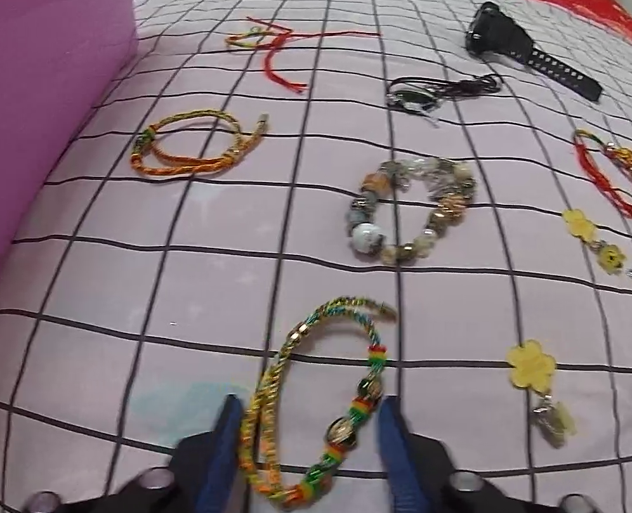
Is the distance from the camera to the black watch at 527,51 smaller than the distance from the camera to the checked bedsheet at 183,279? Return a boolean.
False
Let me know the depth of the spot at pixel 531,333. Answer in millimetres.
130 mm.
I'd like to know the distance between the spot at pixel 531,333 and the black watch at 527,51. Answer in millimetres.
289 mm.
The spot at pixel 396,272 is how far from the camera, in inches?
5.8 in.
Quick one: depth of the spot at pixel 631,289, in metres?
0.144 m.
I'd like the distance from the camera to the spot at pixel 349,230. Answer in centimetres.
15.7 cm.
